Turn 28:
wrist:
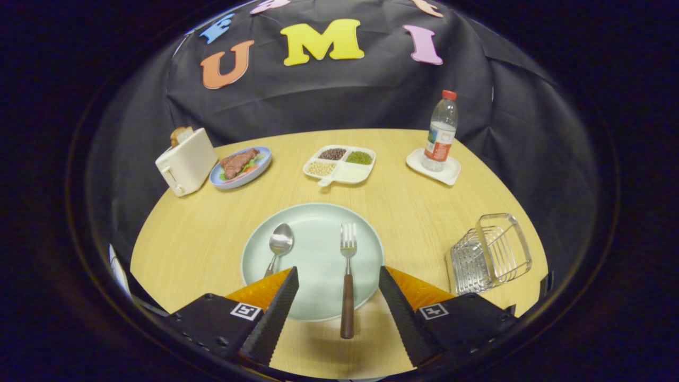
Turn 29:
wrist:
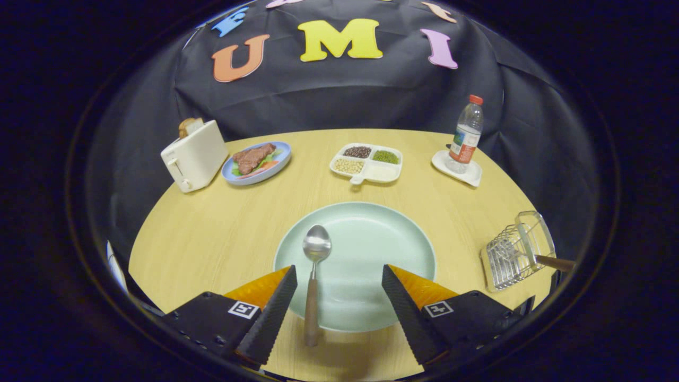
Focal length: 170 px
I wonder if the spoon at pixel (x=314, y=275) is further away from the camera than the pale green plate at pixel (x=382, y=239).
no
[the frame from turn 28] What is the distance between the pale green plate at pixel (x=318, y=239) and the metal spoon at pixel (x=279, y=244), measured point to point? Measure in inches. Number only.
2.5
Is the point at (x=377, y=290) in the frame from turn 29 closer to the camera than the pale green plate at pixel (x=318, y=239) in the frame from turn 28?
yes
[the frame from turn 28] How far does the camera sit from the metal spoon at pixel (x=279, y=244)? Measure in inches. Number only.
9.4
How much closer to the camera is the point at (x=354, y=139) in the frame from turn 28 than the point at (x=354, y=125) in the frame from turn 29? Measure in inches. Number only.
6.8
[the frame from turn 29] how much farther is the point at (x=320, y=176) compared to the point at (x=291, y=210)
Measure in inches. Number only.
3.0
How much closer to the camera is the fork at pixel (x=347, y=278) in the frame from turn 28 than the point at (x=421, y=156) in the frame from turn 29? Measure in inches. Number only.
9.5
